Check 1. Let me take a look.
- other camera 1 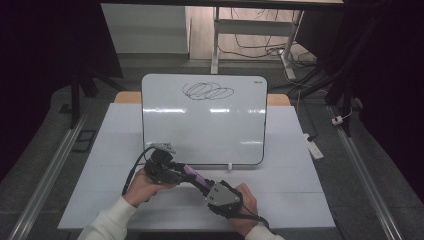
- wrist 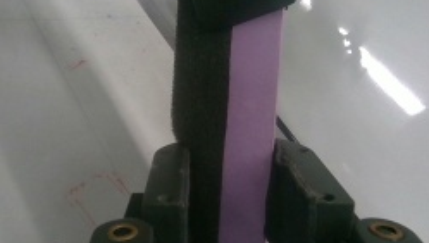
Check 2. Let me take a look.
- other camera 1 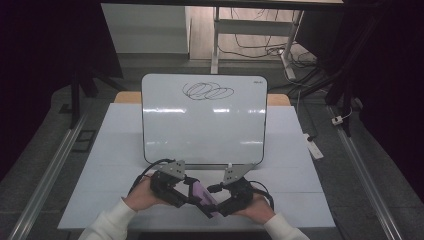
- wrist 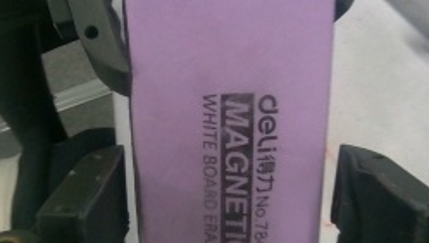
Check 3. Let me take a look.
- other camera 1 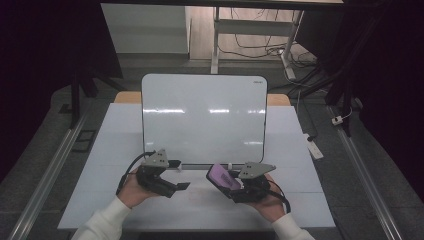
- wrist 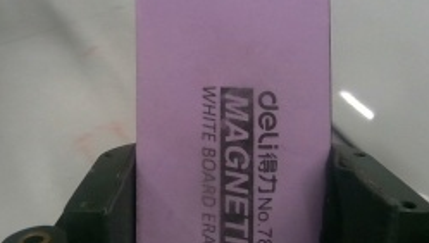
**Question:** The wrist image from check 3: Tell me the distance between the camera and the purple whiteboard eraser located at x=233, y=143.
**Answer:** 9.1 cm

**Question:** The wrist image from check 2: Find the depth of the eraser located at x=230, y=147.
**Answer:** 8.8 cm

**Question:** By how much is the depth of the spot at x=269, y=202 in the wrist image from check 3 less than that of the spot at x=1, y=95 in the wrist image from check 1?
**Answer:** 8.3 cm

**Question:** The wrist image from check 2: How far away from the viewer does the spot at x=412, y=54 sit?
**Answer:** 21.8 cm

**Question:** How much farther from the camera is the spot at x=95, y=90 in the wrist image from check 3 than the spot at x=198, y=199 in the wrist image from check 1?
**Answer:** 14.5 cm

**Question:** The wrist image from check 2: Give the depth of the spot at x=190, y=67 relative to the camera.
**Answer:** 8.4 cm

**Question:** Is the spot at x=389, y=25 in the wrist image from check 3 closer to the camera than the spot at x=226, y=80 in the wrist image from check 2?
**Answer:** no

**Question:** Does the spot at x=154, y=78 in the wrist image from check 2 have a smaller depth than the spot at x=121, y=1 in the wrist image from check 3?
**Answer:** yes

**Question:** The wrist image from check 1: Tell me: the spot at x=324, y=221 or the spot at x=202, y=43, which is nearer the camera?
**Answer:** the spot at x=324, y=221

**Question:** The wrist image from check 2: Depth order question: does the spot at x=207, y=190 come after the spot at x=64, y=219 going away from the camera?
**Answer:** yes

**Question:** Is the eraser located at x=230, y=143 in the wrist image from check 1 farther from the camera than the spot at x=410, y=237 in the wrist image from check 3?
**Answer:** yes

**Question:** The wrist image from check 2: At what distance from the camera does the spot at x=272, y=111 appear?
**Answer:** 8.9 cm

